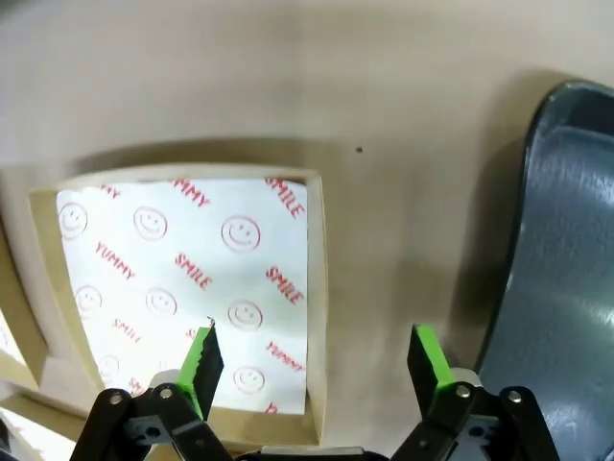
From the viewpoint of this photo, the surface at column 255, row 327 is 17 centimeters away.
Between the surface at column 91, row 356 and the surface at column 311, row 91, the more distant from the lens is the surface at column 91, row 356.
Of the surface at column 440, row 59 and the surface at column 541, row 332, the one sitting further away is the surface at column 541, row 332.
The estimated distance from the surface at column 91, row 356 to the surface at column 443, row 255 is 21 centimeters.
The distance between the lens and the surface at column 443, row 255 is 15 centimeters.
